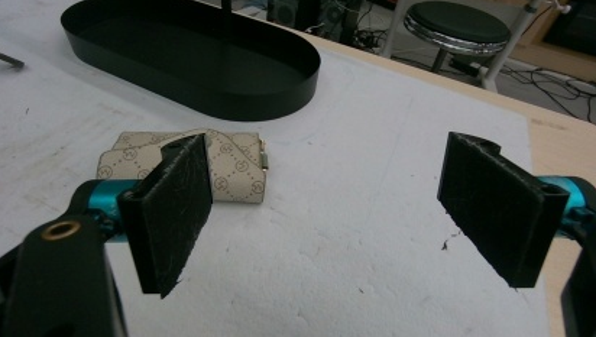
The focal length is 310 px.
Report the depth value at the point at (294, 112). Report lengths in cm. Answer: 31.0 centimeters
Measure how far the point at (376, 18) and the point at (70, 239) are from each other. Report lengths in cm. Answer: 248.7 centimeters
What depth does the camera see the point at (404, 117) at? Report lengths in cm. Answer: 32.8 centimeters
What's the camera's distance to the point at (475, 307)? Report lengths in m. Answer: 0.190 meters
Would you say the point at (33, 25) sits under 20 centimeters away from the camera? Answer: nope
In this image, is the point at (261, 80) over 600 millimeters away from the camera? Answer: nope
